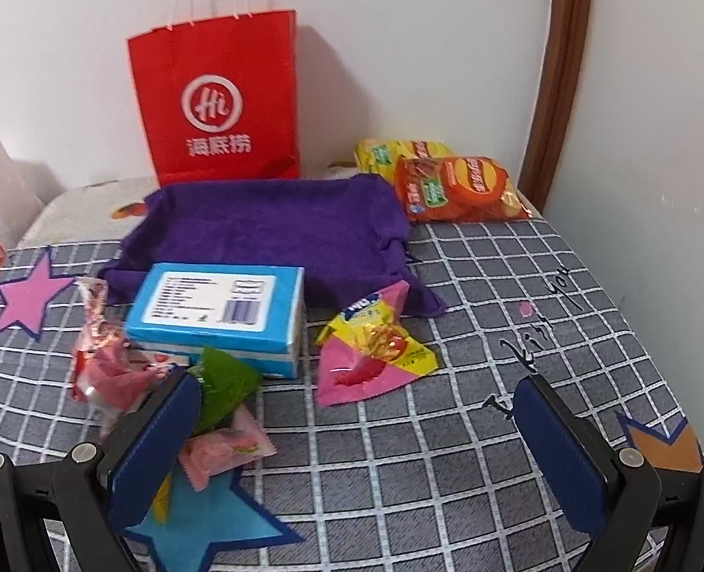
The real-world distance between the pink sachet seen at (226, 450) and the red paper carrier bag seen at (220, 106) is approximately 422 mm.
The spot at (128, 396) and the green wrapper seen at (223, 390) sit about 77 mm from each other.
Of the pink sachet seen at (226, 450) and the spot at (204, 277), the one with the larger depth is the spot at (204, 277).
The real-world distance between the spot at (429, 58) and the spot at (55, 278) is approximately 681 mm.
